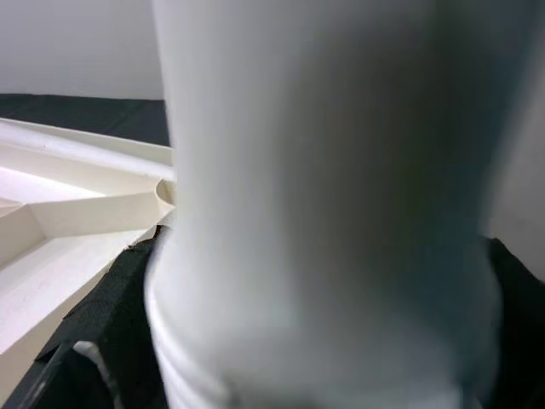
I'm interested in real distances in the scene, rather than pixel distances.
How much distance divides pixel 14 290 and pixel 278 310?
0.752ft

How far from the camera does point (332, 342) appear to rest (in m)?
0.069

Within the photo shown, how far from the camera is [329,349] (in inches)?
3.28

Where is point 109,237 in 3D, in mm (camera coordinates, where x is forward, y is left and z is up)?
(270, 130, -26)

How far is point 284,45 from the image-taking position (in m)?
0.096

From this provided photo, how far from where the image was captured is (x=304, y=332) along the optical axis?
0.072 metres

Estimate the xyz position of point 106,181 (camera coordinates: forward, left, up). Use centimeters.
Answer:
(31.0, 15.2, 2.1)

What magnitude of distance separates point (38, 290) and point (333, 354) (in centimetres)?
22.5

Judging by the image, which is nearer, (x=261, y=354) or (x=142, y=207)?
(x=261, y=354)

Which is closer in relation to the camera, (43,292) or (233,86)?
(233,86)

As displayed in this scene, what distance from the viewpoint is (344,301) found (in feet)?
0.228

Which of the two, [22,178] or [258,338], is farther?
[22,178]

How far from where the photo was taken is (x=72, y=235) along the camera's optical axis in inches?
10.82

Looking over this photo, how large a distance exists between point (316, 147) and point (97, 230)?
24.0 centimetres

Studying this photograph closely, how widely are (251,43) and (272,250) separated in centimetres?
6.3

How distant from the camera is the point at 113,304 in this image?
0.067 metres

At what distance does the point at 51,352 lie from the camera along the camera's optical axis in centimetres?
6.0

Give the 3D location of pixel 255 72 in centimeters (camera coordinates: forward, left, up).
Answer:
(10.4, 0.6, 3.9)

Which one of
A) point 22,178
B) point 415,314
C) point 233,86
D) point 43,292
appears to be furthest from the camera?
point 22,178

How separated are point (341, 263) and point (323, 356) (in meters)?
0.033

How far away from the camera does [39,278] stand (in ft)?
0.776

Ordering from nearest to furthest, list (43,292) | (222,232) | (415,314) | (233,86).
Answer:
(415,314)
(222,232)
(233,86)
(43,292)
